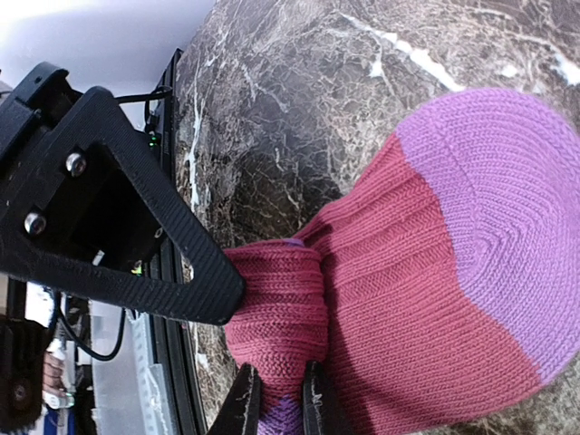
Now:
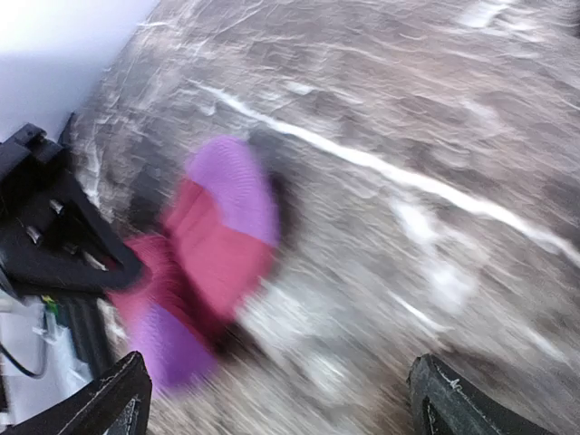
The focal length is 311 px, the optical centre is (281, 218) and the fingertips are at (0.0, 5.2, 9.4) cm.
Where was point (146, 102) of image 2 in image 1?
[264, 42]
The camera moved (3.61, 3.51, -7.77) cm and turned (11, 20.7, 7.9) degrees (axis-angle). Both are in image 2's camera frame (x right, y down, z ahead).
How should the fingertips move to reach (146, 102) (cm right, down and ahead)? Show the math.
Same point in image 1: (264, 42)
Lens distortion: too large to triangulate
Estimated depth ≈ 26.2 cm
Right of the camera ≈ -12.8 cm
Down from the camera ≈ -10.9 cm
From the fingertips = (right, down, depth) − fingertips = (-12.8, -10.9, 26.2) − (0.0, 5.2, 9.4) = (-12.8, -16.1, 16.8) cm
Between the fingers? no
